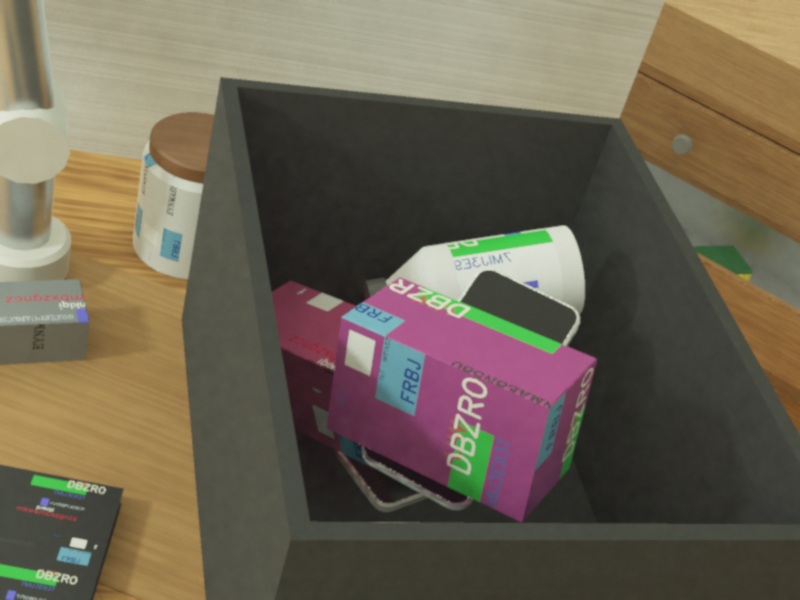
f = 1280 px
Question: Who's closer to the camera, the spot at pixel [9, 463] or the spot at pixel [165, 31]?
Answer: spot at pixel [9, 463]

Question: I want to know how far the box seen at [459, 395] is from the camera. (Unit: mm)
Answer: 696

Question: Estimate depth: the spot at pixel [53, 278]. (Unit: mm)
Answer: 989

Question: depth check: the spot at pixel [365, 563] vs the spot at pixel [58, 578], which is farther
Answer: spot at pixel [58, 578]

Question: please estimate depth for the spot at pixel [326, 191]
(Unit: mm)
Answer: 940

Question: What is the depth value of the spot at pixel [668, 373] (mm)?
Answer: 846

